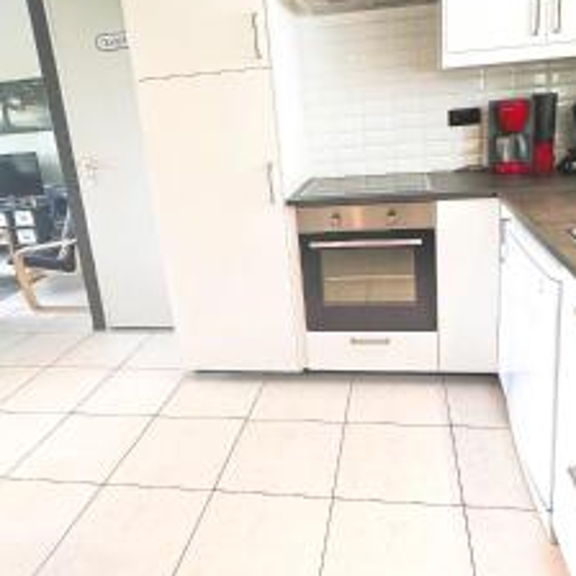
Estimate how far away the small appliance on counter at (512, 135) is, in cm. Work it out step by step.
Edges: (509, 97), (509, 174)
Physical size ≈ 36.2 cm
Size in pixels = 174 − 97 = 77 px
Focal length ≈ 520 px
Depth = focal length × physical size ÷ size in pixels = 520 × 36.2 ÷ 77 = 244.5 cm
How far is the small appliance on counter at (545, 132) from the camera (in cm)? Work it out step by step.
Edges: (545, 91), (544, 173)
Physical size ≈ 38.6 cm
Size in pixels = √((545 − 544)² + (173 − 91)²) = 82 px
Depth = focal length × physical size ÷ size in pixels = 520 × 38.6 ÷ 82 = 244.8 cm
